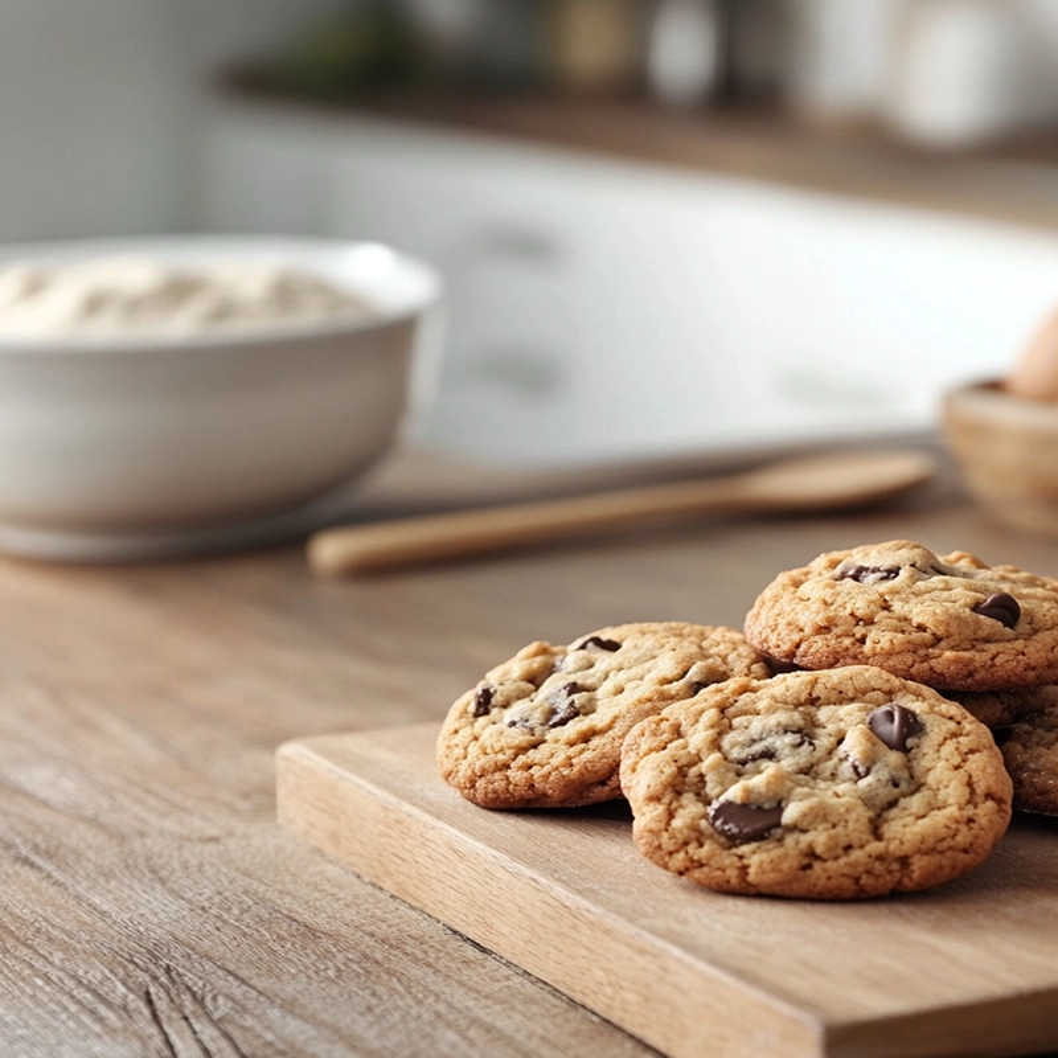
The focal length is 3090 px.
How big is the chocolate chip cookie at (816, 787) along its longest side?
1) 243 millimetres
2) 52 millimetres
3) 86 millimetres
4) 145 millimetres
=> 3
What's the depth to the stack of cookies at (882, 732)?
1) 2840 millimetres
2) 1408 millimetres
3) 698 millimetres
=> 3
Which of the two, the chocolate chip cookie at (816, 787) or the wooden spoon at (618, 513), is further from the camera?
1) the chocolate chip cookie
2) the wooden spoon
=> 2
